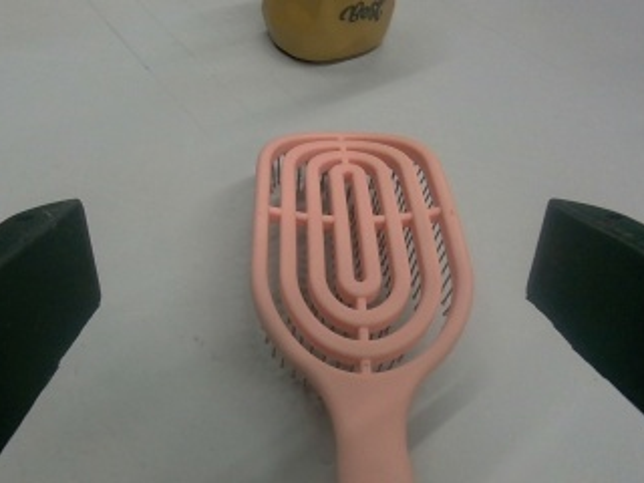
Relative to the camera, is the spot at 226,373 nearer than the spot at 624,113?

yep

From this vantage point, how far off is the spot at 216,320? Answer in centimeters.

roughly 16.3 centimetres

Looking from the camera, how much further away is the spot at 610,77 than the spot at 526,117? Answer in centimeters.

roughly 4.2 centimetres

How far does the spot at 524,149 lie from the point of view of this shot? Answer in centimeters.

roughly 25.1 centimetres

camera to the spot at 465,234 distance pls
Answer in centimeters.

roughly 20.7 centimetres

Can you measure the spot at 226,373 to the spot at 624,113? Answer in centimeters.

roughly 29.1 centimetres

